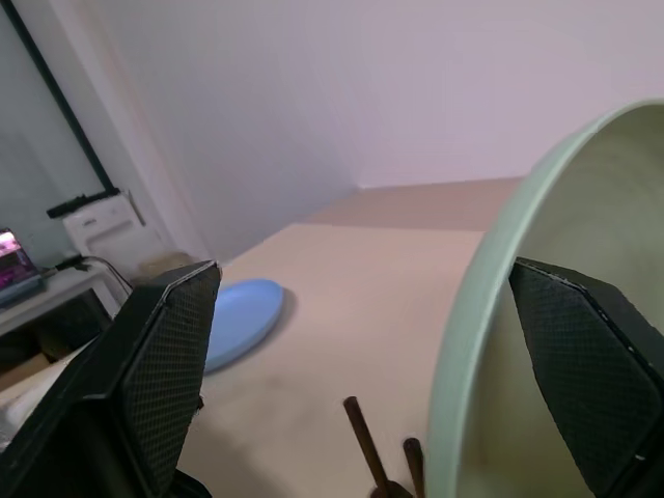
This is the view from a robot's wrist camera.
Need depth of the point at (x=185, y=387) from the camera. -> Around 77 mm.
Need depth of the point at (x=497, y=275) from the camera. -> Around 90 mm.
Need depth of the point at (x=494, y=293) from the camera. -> Around 89 mm.
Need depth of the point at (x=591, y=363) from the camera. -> Around 70 mm.
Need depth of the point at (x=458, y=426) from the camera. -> Around 82 mm.
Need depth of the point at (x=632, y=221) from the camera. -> Around 144 mm.
